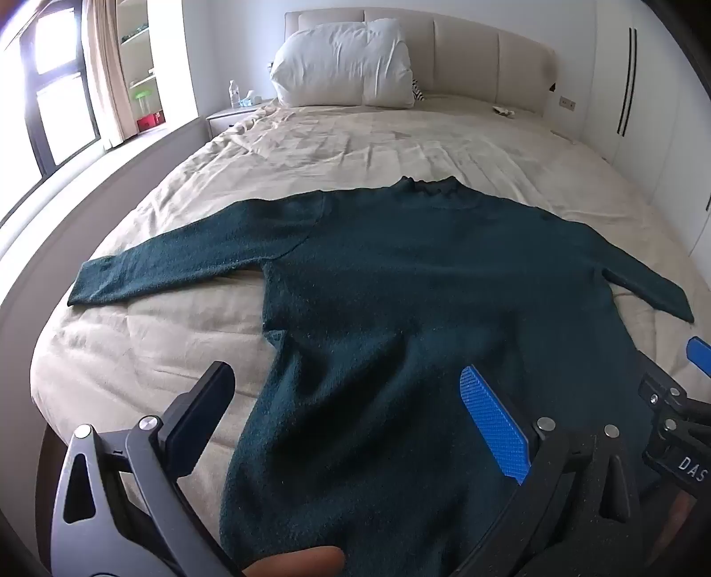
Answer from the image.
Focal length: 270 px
Operator: What's the depth to point (169, 428) in m? Just the number.
Robot: 0.061
Operator: What's the depth of point (281, 354) in this frame in m? Just the number.
Robot: 0.240
Operator: Could you check which is nearer to the camera, point (425, 268) or point (144, 385)?
Robot: point (144, 385)
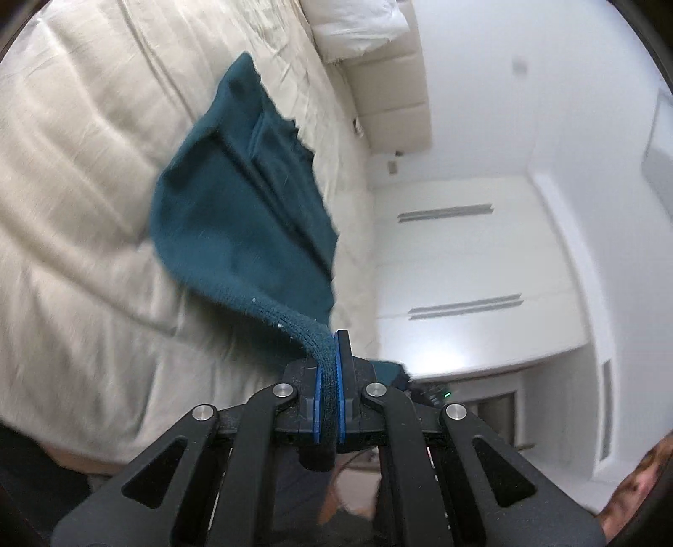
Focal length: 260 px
Operator: What's the depth to point (427, 182) in m? Just the number.
Robot: 2.639
Operator: What's the depth of point (513, 126) in this frame in m? Just the number.
Robot: 1.813
Operator: Could you check which is nearer to the camera, point (385, 120) or point (388, 179)?
Robot: point (385, 120)
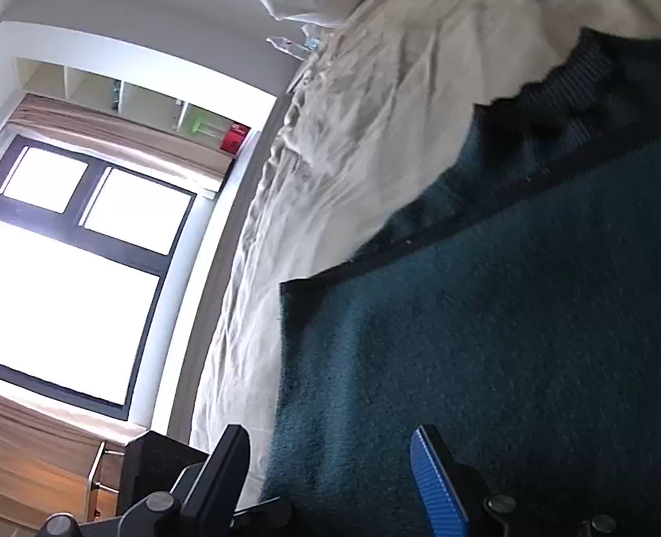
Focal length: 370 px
Operator: What's the depth to point (625, 263) in m? Just the number.
Robot: 0.098
Operator: What's the depth of point (317, 467) in this frame in m? Just the number.
Robot: 0.202
Operator: Could you check which is nearer to the camera, point (231, 169) or point (514, 59)?
Robot: point (514, 59)
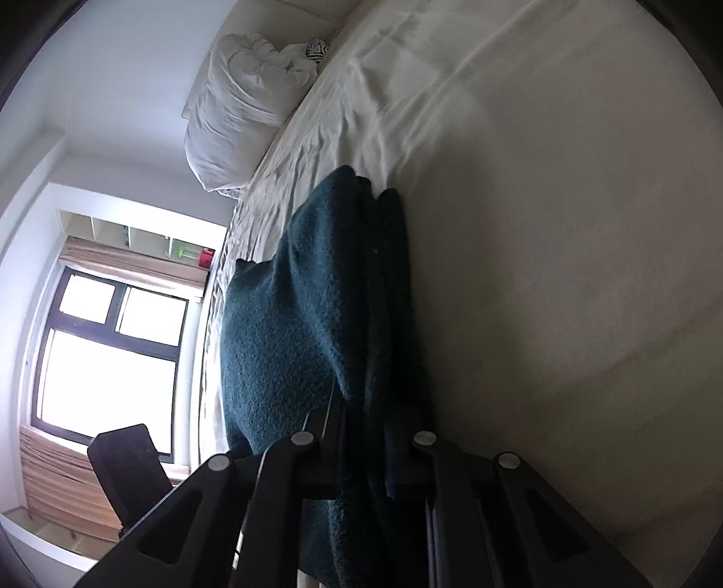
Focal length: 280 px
Operator: What's the depth to point (392, 115) in m? Just the number.
Robot: 0.196
Operator: What's the depth of point (180, 296) in this frame in m? Just the number.
Robot: 2.327
Operator: Could you check which is nearer to the camera, point (185, 447) or point (377, 190)?
Robot: point (377, 190)
